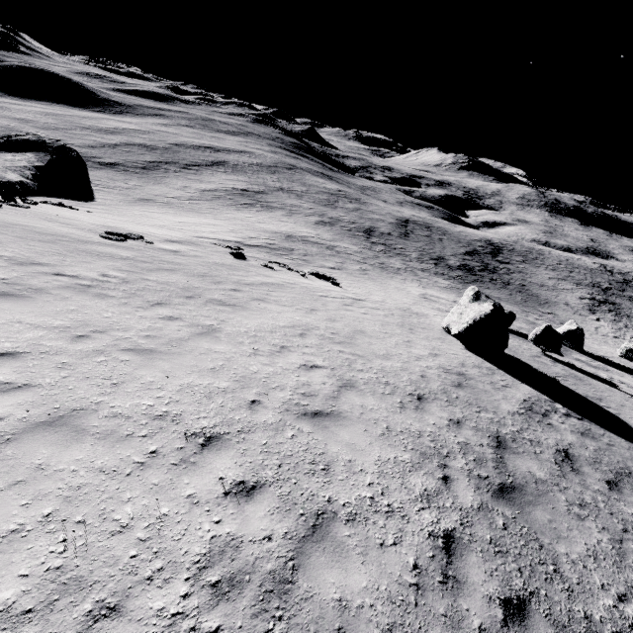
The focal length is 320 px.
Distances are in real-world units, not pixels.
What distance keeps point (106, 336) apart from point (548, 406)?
1364cm

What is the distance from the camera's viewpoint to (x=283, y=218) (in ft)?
148

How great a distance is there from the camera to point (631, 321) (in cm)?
4569

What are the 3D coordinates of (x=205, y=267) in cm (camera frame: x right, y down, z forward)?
(-534, -235, 1520)

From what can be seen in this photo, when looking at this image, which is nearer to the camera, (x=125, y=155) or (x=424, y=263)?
(x=424, y=263)

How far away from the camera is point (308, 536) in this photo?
433 cm

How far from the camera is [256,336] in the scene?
941cm

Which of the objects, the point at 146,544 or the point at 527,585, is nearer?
the point at 146,544

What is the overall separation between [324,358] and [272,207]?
148ft

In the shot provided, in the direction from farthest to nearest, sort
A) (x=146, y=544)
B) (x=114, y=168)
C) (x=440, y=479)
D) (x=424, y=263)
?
1. (x=114, y=168)
2. (x=424, y=263)
3. (x=440, y=479)
4. (x=146, y=544)

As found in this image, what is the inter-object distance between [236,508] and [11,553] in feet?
7.56

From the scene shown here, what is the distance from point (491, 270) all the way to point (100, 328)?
5479 centimetres

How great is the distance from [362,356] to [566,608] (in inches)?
263

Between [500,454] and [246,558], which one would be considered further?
[500,454]

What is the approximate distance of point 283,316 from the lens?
1148cm

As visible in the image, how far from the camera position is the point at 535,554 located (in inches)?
212

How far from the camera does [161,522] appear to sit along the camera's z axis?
3906mm

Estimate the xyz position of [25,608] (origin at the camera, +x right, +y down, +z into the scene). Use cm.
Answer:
(-257, 258, 279)

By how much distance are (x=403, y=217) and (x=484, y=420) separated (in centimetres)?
6346

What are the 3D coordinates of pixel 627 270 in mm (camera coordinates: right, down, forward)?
(75492, -11162, 76812)

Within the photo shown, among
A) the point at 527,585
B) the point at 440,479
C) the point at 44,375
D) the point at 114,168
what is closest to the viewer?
the point at 527,585

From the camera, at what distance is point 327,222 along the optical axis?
49031mm

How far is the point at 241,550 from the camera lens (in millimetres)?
3906
